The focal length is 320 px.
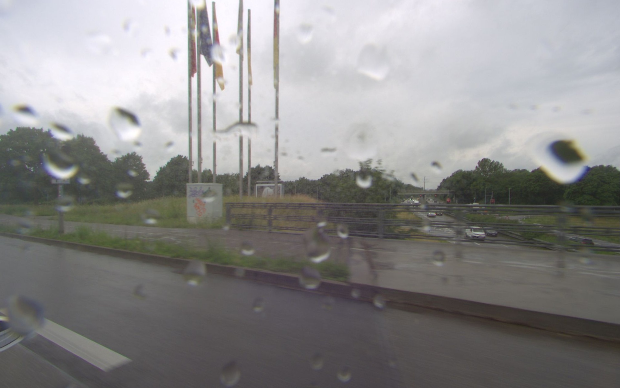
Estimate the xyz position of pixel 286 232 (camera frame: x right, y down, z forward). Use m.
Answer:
(-0.83, 1.11, 11.23)

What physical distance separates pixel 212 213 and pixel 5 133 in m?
51.4

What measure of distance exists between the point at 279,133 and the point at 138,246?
20.4 metres

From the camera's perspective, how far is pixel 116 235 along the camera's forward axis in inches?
399

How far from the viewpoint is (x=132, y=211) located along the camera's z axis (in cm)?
2254

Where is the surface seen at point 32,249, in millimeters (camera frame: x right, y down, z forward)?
(-8411, 1444, 9604)

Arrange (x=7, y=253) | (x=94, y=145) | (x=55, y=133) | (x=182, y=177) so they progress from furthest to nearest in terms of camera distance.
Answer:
1. (x=182, y=177)
2. (x=94, y=145)
3. (x=55, y=133)
4. (x=7, y=253)

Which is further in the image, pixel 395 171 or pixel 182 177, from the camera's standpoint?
pixel 182 177

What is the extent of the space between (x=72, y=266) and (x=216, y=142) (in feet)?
85.5

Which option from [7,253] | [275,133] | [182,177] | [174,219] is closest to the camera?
[7,253]

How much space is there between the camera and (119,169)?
72037mm

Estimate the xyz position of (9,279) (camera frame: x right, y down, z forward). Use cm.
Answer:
(-567, 144, 598)

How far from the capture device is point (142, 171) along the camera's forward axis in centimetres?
7023

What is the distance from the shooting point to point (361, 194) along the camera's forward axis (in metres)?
12.8

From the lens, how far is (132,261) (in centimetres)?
827

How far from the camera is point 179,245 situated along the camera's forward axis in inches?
325

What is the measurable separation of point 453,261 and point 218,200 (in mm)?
12152

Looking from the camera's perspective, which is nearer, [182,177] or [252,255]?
[252,255]

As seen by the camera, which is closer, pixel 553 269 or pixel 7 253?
pixel 553 269

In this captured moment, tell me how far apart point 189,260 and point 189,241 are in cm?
74

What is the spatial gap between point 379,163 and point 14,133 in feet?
195

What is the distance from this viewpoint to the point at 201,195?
1627 cm

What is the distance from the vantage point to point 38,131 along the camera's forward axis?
1998 inches
